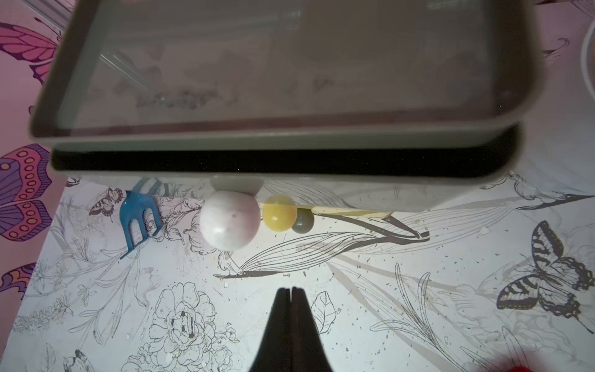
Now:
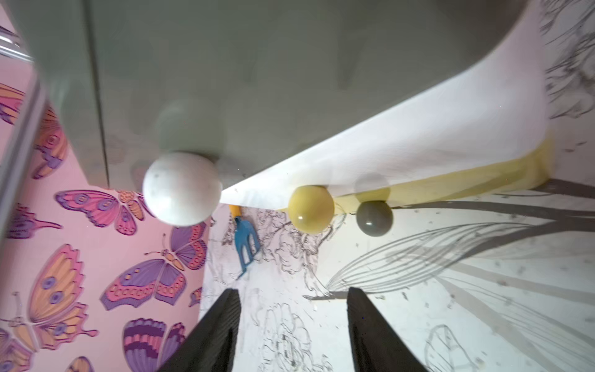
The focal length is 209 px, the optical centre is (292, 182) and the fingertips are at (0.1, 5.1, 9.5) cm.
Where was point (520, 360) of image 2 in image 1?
[358, 306]
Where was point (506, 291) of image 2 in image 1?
[359, 271]
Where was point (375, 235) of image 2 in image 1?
[300, 232]
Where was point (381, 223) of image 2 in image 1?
[307, 225]
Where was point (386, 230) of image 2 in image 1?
[308, 230]
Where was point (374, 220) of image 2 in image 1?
[303, 223]
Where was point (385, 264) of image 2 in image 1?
[294, 251]
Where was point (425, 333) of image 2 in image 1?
[313, 297]
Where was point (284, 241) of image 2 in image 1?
[198, 222]
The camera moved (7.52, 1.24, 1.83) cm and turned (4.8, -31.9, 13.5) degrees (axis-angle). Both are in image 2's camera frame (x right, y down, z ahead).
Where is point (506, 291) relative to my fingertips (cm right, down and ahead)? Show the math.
Match in image 1: (359, 271)
Lens distortion: small
With the camera's turn undone = (359, 271) rotated by (-4.8, 31.9, -13.5) degrees = (588, 300)
Shift in x = 588 − 506 = 82 px
Pixels from centre = 588 − 292 = 296 px
Depth = (focal length × move right − pixels from centre × move ahead) / shift = (209 × 7.52 − 296 × 1.83) / 82 = (1571.68 − 541.68) / 82 = 1030 / 82 = 12.6 cm
Right of the camera ≈ 13.0 cm
Down from the camera ≈ 6.1 cm
Offset = (right, down, depth) − fingertips = (13.0, 6.1, 12.6) − (0.1, 5.1, 9.5) = (12.9, 1.0, 3.1) cm
Is that point where the fingertips would close? no
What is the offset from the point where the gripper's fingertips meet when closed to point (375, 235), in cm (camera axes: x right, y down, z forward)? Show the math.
Match in image 1: (300, 232)
Lens distortion: small
With the camera's turn undone = (300, 232) rotated by (-4.8, 31.9, -13.5) degrees = (453, 245)
Shift in x = 453 − 375 = 78 px
Pixels from centre = 453 − 292 = 161 px
Depth = (focal length × move right − pixels from centre × move ahead) / shift = (209 × 7.52 − 161 × 1.83) / 78 = (1571.68 − 294.63) / 78 = 1277.05 / 78 = 16.4 cm
Right of the camera ≈ 6.5 cm
Down from the camera ≈ 3.8 cm
Offset = (right, down, depth) − fingertips = (6.5, 3.8, 16.4) − (0.1, 5.1, 9.5) = (6.4, -1.3, 6.9) cm
Is that point where the fingertips would close? no
